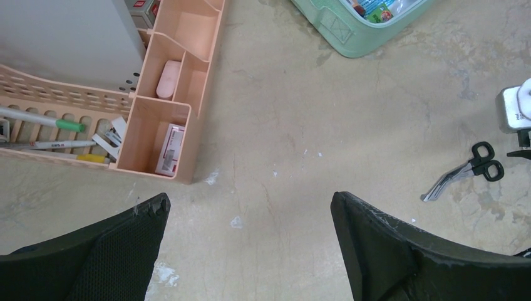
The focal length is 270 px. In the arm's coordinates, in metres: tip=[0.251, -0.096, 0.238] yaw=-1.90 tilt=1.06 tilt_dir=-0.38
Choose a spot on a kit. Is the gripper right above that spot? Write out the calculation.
Kit: at (341, 31)
Going straight down, the gripper lands at: (248, 209)
Error right in the image ≈ 0.126 m
Error up in the image ≈ 0.247 m
Image right, in the arm's axes = (cos(yaw), sin(yaw)) = (cos(-1.90), sin(-1.90)) = (-0.323, -0.946)
Image up, in the arm's axes = (-sin(yaw), cos(yaw)) = (0.946, -0.323)
Move = error right * image right + error up * image up = 0.126 * (-0.323, -0.946) + 0.247 * (0.946, -0.323) = (0.193, -0.199) m
Goal = tip + move = (0.251, -0.096) + (0.193, -0.199) = (0.444, -0.295) m
Distance to move = sqrt(0.193^2 + (-0.199)^2) = 0.277 m
Lined up (within 0.02 m)? 0.277 >= 0.02, so no
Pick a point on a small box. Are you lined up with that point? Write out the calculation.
Small box: at (170, 147)
Going straight down, the gripper lands at: (248, 209)
Error right in the image ≈ -0.105 m
Error up in the image ≈ 0.078 m
Image right, in the arm's axes = (cos(yaw), sin(yaw)) = (cos(-1.90), sin(-1.90)) = (-0.323, -0.946)
Image up, in the arm's axes = (-sin(yaw), cos(yaw)) = (0.946, -0.323)
Move = error right * image right + error up * image up = -0.105 * (-0.323, -0.946) + 0.078 * (0.946, -0.323) = (0.108, 0.074) m
Goal = tip + move = (0.251, -0.096) + (0.108, 0.074) = (0.359, -0.022) m
Distance to move = sqrt(0.108^2 + 0.074^2) = 0.131 m
Lined up (within 0.02 m)? 0.131 >= 0.02, so no
